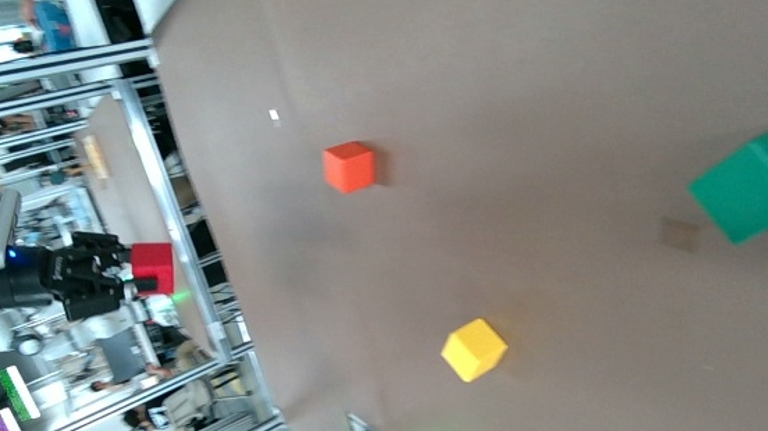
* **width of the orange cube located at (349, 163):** 7 centimeters
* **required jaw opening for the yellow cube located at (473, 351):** 7 centimeters
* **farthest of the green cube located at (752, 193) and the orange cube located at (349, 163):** the orange cube
